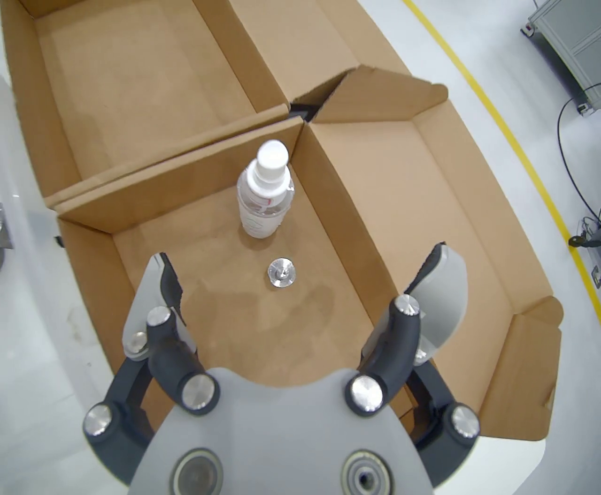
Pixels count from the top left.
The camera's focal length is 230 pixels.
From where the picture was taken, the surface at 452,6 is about 141 centimeters away.
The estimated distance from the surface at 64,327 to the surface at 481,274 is 47 centimeters.
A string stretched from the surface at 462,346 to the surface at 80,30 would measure 57 centimeters.
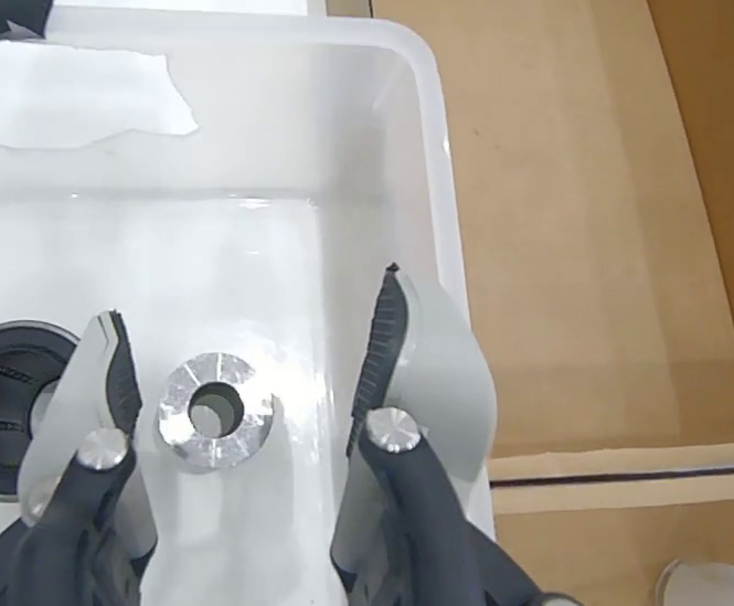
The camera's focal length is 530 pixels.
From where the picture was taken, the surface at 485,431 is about 10 centimeters away.
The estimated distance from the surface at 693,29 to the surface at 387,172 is 25 centimeters.
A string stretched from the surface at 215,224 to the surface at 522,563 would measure 20 centimeters.
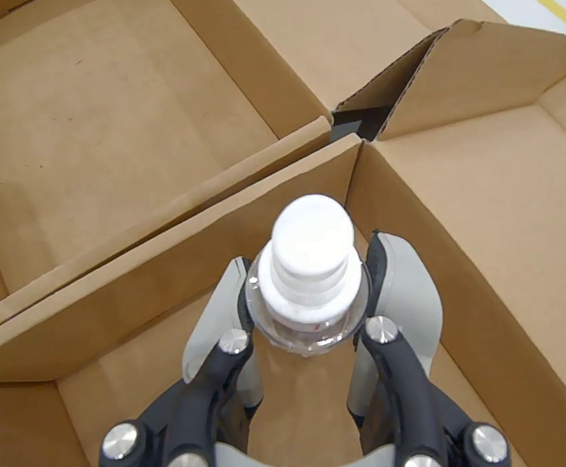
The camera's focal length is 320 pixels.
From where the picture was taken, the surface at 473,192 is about 15 centimeters away.
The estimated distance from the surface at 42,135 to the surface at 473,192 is 30 centimeters.
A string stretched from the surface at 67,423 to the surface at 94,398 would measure 2 centimeters.
